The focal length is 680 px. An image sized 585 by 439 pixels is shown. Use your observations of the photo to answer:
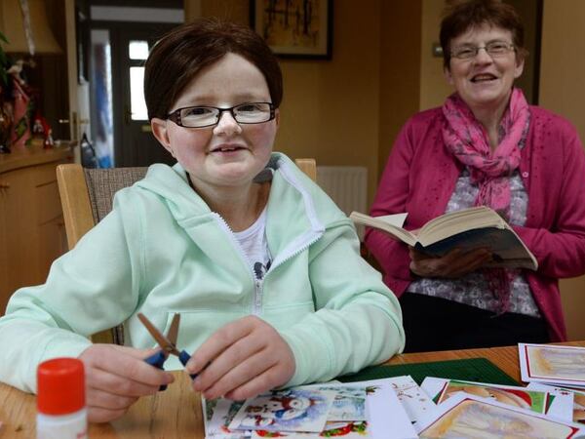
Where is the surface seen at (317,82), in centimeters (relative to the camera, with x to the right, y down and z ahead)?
(17, -92, 452)

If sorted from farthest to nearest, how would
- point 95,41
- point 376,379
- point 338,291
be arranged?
point 95,41 > point 338,291 > point 376,379

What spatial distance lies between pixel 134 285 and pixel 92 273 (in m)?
0.06

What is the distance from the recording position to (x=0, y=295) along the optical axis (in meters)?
2.39

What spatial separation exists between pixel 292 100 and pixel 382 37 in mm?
747

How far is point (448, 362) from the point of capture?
3.08ft

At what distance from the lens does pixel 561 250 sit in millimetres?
1516

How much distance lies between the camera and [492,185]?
62.5 inches

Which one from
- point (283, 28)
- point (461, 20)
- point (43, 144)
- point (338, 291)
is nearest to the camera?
point (338, 291)

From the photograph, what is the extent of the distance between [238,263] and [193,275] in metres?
0.06

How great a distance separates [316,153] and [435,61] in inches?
44.8

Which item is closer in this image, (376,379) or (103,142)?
(376,379)

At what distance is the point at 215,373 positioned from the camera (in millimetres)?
723

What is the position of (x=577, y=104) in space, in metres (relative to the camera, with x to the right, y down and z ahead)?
(1.04, -0.42, 2.42)

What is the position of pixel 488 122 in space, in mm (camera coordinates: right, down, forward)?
(504, -249, 1712)

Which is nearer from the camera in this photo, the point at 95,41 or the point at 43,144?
the point at 43,144

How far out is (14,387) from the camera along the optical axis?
85 cm

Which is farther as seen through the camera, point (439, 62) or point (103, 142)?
point (103, 142)

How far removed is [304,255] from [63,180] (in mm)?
447

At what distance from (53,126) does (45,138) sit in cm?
116

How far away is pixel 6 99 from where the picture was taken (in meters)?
3.10

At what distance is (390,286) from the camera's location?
5.52 feet

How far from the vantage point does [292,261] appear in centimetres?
102
